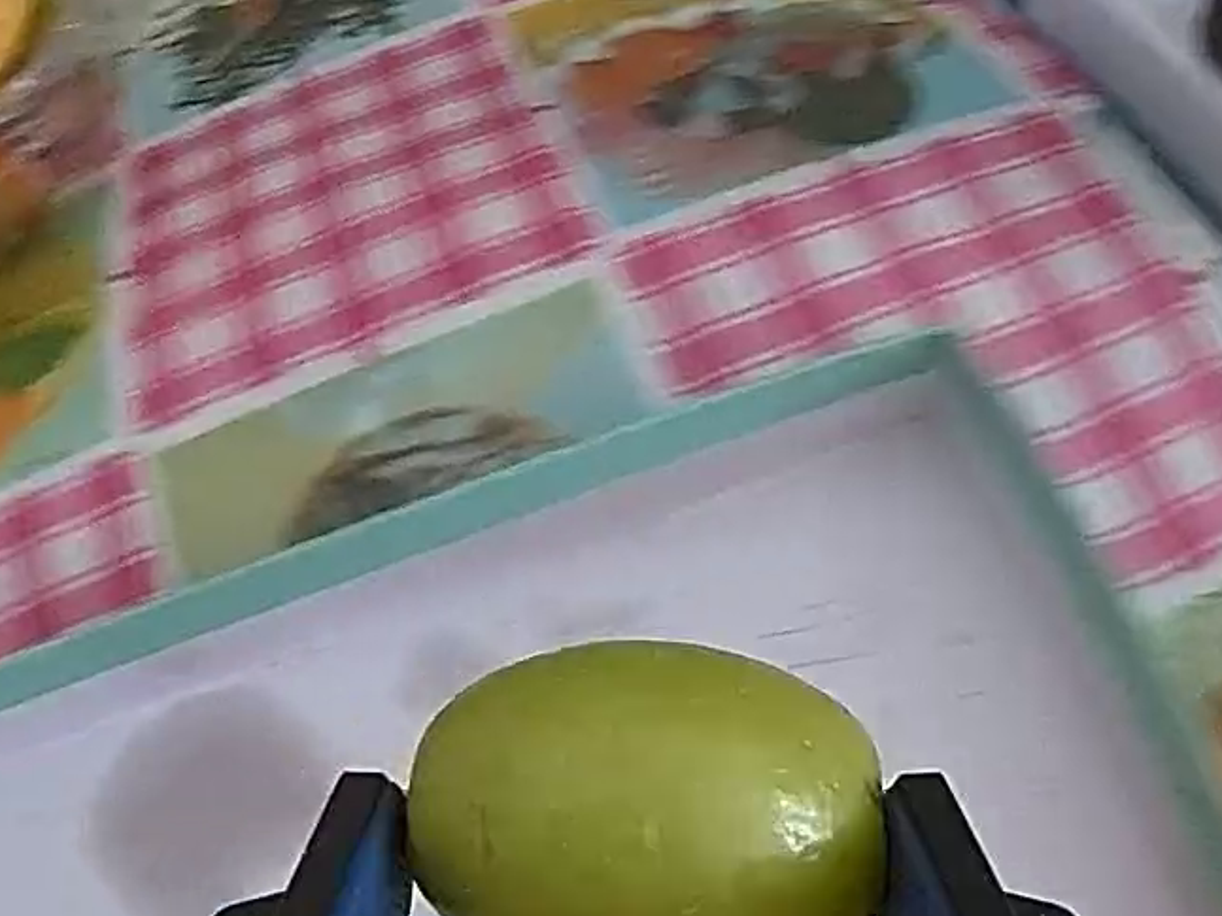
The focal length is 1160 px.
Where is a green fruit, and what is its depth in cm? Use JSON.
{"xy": [652, 822], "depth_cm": 10.2}
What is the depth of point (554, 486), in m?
0.219
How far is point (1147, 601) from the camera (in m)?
0.215
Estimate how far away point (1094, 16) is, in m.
0.270
